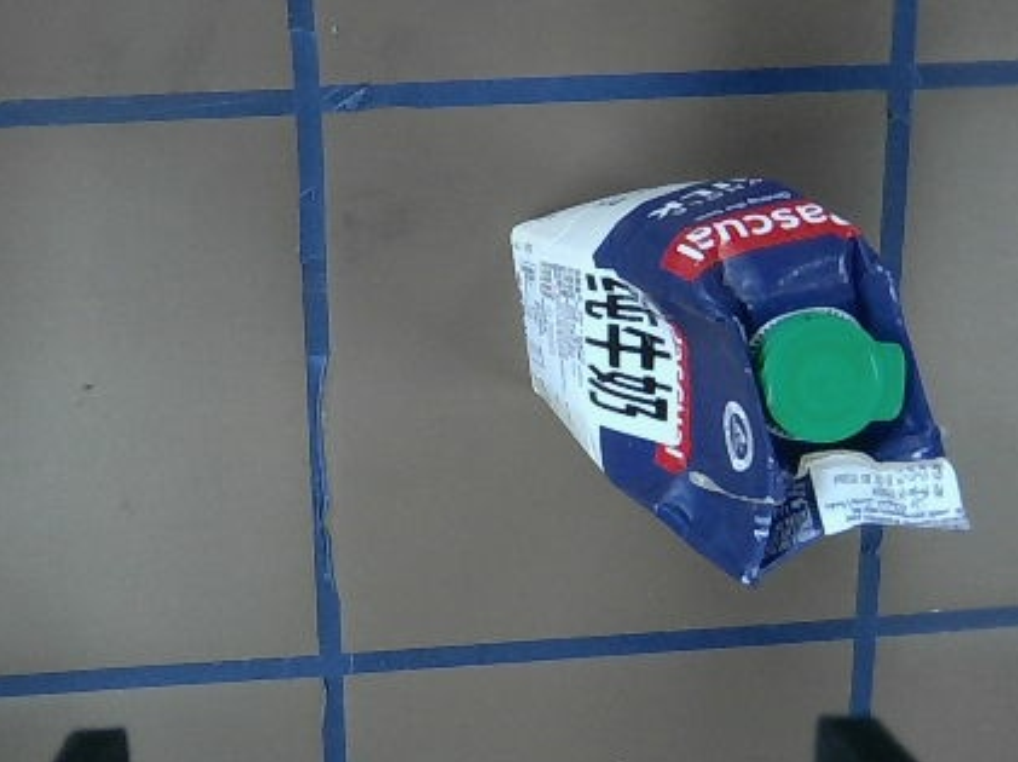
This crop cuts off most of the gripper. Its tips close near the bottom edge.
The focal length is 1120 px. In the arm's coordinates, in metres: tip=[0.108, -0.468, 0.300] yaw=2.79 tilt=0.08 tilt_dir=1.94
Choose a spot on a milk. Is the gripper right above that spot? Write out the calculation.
Milk: at (716, 378)
Spot straight below the gripper: (373, 370)
Offset right in the image ≈ 0.083 m
Offset up in the image ≈ 0.027 m
Image right, in the arm's axes = (cos(yaw), sin(yaw)) = (cos(2.79), sin(2.79)) = (-0.939, 0.344)
Image up, in the arm's axes = (-sin(yaw), cos(yaw)) = (-0.344, -0.939)
Move = offset right × image right + offset up × image up = 0.083 × (-0.939, 0.344) + 0.027 × (-0.344, -0.939) = (-0.087, 0.003) m
Target = tip + move = (0.108, -0.468) + (-0.087, 0.003) = (0.021, -0.465) m
Length of the move = √((-0.087)² + 0.003²) = 0.087 m
Lined up (within 0.02 m)? 0.087 ≥ 0.02, so no
